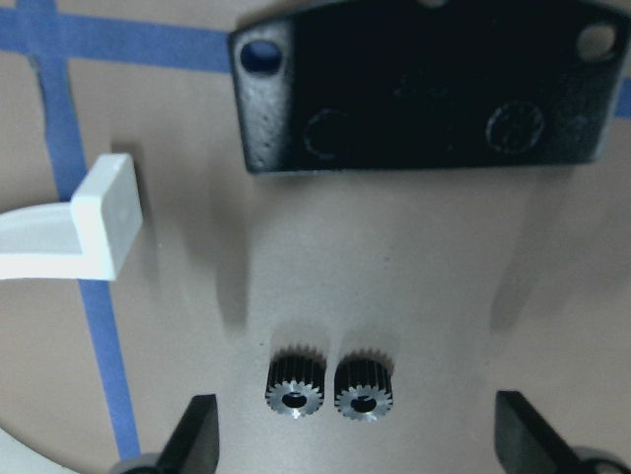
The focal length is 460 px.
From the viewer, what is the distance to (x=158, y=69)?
0.112 meters

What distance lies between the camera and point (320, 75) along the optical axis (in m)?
0.101

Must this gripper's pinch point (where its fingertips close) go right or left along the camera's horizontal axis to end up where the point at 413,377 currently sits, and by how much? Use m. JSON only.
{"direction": "right", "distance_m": 0.023}

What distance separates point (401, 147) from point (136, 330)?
0.111 m

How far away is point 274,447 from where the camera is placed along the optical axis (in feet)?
0.639

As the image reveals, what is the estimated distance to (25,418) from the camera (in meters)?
0.187

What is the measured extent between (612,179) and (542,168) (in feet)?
0.067

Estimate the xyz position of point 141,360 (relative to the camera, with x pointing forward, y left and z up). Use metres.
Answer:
(0.168, 0.065, -0.045)

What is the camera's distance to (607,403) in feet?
0.583

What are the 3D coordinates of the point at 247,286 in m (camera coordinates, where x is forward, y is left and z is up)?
(0.148, 0.023, -0.016)

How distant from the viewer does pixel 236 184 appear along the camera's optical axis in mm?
128

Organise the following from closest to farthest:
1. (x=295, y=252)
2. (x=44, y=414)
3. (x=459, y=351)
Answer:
(x=295, y=252), (x=459, y=351), (x=44, y=414)

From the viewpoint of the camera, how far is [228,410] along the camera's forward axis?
7.16 inches

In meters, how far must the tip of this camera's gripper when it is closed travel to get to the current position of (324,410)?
0.025

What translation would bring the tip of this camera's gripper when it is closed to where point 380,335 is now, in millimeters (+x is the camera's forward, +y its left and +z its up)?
(-2, -9, 24)

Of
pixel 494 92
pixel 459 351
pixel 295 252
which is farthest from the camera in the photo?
pixel 459 351

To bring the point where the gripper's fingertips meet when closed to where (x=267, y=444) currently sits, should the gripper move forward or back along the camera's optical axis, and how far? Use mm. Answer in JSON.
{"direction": "forward", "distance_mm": 33}

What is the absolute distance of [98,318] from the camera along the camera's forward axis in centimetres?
15.7

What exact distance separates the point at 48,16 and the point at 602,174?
0.478 feet

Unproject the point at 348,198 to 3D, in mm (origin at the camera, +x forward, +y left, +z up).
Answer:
(130, -9, 11)

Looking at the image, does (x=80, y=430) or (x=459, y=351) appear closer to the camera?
(x=459, y=351)

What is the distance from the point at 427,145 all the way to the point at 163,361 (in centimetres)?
12.2

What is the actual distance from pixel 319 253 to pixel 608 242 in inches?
3.42

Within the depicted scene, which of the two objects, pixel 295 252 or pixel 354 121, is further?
pixel 295 252

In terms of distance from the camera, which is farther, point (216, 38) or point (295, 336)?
point (295, 336)

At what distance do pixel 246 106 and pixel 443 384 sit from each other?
12.5 cm

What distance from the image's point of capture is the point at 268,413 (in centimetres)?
18.3
